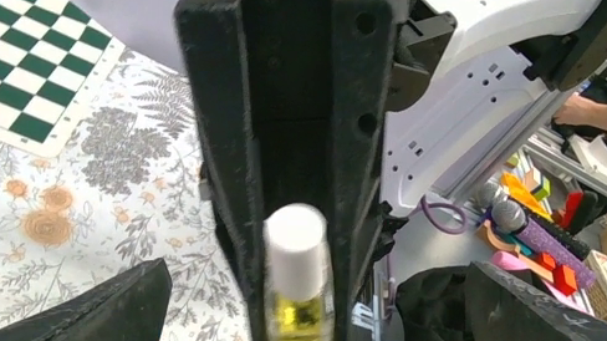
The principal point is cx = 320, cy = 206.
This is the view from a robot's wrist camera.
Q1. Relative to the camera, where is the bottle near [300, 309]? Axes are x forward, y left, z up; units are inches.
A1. (6.5, 0.2, -1.2)

